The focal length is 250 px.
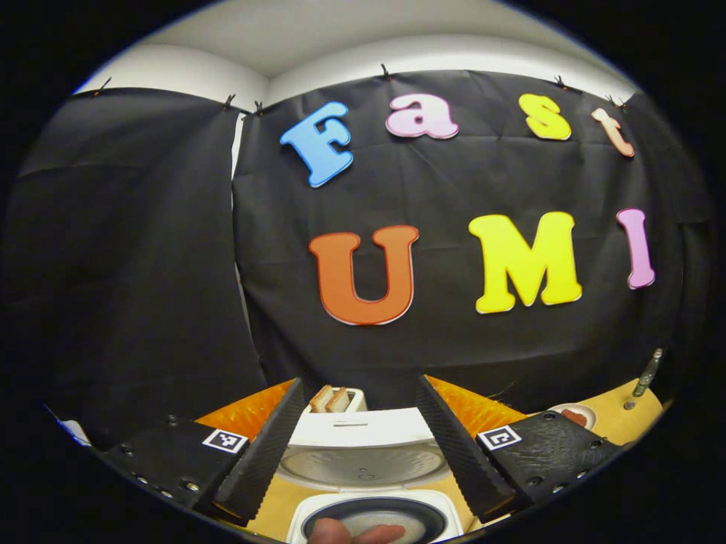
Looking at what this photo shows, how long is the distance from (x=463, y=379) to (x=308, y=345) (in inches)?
18.49

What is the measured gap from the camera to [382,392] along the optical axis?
634mm

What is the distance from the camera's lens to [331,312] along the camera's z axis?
678 mm

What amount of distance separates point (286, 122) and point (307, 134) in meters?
0.144

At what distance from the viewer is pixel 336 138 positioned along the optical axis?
2.168 feet

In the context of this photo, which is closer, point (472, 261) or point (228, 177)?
point (472, 261)

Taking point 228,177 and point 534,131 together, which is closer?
point 534,131

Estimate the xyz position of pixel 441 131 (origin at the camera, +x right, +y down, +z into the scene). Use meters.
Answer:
(0.226, -0.467, 0.568)

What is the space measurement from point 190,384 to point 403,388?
0.637 m

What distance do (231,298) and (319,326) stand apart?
299 mm

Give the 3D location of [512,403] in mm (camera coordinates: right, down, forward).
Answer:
(457, 454, 530)

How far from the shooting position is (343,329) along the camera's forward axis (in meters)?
0.669

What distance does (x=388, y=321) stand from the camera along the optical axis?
2.100ft

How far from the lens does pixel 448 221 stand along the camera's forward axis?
23.47 inches

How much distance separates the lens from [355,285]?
666mm

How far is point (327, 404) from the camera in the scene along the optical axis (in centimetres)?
43.6

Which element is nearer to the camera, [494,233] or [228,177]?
[494,233]

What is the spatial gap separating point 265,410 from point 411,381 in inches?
24.28

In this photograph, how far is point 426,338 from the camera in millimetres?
611

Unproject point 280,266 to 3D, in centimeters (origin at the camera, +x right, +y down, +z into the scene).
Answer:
(-25.1, -2.0, 70.9)

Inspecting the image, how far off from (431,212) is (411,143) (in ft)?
0.812
